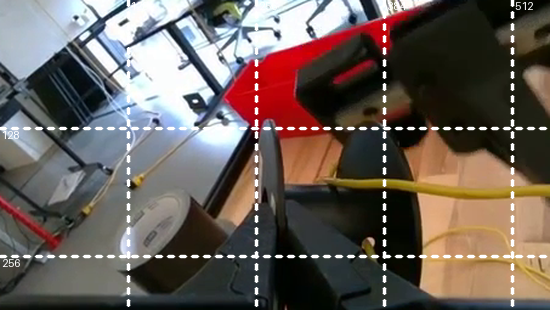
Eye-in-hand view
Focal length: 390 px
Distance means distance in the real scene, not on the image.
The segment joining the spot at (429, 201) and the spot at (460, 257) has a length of 0.2 ft.
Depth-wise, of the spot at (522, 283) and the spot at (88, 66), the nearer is the spot at (522, 283).
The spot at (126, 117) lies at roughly 13.9 ft from the camera.
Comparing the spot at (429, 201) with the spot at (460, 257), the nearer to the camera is the spot at (460, 257).
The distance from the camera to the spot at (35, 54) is 11.6 ft.
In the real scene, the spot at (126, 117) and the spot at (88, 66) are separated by 2.6 ft, point to point.
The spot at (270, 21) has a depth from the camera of 11.2 ft.
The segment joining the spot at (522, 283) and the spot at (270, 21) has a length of 11.0 ft.
